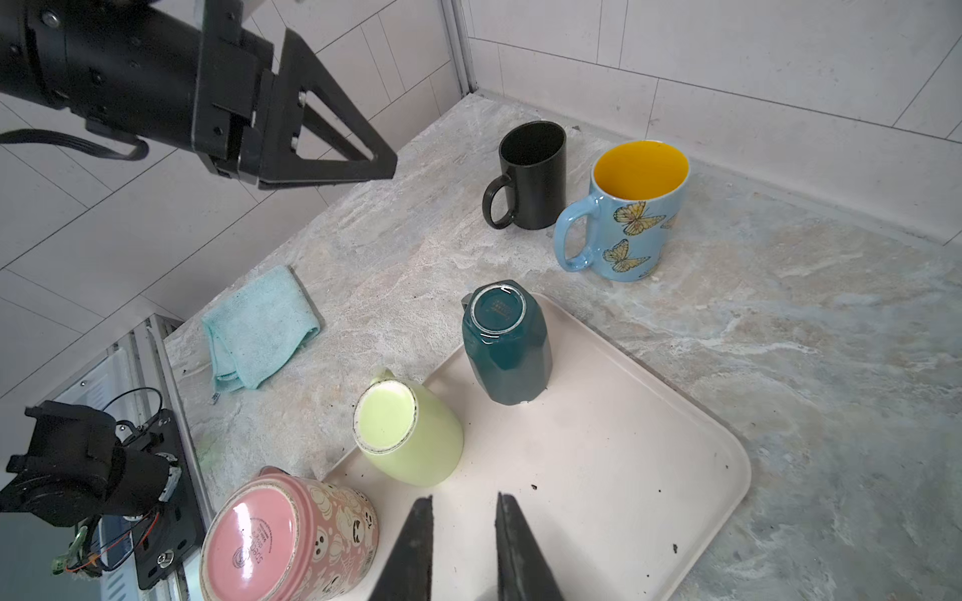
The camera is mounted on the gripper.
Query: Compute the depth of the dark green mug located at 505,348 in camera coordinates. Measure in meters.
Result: About 0.276 m.
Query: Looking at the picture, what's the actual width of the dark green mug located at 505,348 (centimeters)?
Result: About 7.2 cm.
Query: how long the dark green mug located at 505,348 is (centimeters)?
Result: About 12.2 cm.
